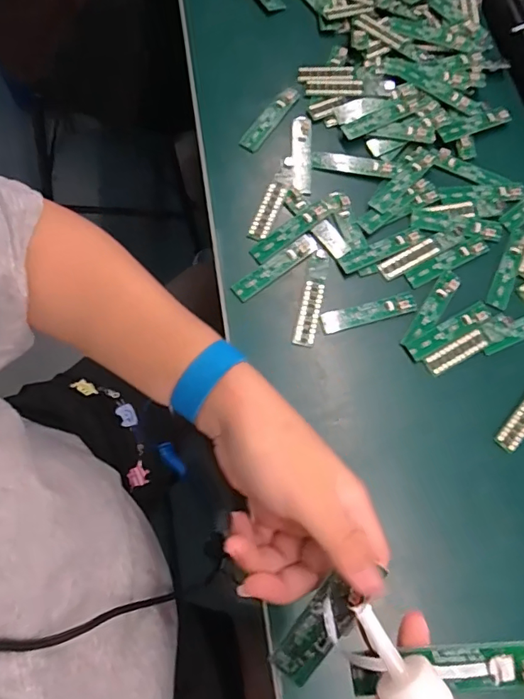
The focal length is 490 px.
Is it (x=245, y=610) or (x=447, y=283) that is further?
(x=245, y=610)

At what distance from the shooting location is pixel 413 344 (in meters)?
0.41

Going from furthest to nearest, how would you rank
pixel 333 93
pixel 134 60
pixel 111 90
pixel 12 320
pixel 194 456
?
pixel 111 90 → pixel 134 60 → pixel 194 456 → pixel 333 93 → pixel 12 320

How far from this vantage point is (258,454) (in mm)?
239

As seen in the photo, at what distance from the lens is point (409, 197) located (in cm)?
44.8

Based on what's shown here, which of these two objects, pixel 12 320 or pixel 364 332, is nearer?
pixel 12 320

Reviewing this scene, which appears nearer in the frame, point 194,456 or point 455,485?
point 455,485

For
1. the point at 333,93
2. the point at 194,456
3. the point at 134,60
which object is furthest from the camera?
the point at 134,60

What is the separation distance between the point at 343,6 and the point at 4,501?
0.56 metres

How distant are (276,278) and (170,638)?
0.30 metres

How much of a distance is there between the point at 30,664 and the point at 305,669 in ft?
0.46

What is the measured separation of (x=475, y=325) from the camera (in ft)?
1.36

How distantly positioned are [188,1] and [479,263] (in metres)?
0.42

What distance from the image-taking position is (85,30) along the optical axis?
737 mm

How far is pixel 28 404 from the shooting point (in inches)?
20.56

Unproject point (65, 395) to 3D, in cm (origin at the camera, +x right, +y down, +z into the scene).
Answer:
(-21.4, 5.0, 53.2)

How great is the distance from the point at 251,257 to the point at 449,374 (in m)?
0.19

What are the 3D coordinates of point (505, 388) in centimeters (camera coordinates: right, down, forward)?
(20.2, 3.2, 40.4)

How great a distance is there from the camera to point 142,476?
1.808ft

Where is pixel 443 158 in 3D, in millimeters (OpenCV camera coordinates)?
(173, -182, 465)

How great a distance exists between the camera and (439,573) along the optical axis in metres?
0.35

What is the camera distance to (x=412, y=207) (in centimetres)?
44.7

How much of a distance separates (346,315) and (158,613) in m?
0.28
